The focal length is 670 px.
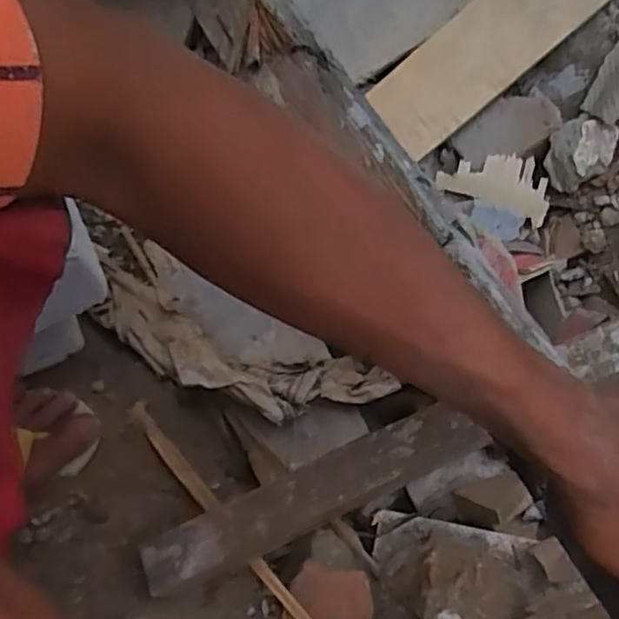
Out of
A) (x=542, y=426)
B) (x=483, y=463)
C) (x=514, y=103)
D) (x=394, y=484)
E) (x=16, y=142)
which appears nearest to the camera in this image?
(x=16, y=142)

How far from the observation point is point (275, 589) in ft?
1.82

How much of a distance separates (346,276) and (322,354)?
42.5 centimetres

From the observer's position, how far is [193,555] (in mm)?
491

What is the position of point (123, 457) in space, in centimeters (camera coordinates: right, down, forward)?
(-15.9, 12.8, 59.0)

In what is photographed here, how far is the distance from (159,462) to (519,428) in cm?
40.2

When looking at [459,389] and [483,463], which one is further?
[483,463]

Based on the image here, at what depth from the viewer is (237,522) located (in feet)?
1.60

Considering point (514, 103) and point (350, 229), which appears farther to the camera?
point (514, 103)

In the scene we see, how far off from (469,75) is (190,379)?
437mm

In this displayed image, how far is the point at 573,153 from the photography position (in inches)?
25.53

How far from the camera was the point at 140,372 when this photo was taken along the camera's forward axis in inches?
25.15

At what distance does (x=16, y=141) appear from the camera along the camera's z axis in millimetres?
187

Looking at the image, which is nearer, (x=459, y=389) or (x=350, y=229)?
(x=350, y=229)

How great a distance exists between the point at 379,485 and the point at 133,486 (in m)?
0.22

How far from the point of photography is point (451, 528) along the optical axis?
59.3 centimetres

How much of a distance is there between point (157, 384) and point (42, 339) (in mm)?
120

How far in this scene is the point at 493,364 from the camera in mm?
256

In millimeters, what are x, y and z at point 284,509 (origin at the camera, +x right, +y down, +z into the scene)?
(-17, 146, 489)

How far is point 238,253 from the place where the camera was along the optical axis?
0.23m

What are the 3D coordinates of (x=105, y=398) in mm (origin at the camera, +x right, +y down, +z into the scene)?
(-180, 80, 611)

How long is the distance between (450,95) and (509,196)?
5.05 inches

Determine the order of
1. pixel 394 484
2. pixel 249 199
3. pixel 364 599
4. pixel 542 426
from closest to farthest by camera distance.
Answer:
pixel 249 199 < pixel 542 426 < pixel 394 484 < pixel 364 599
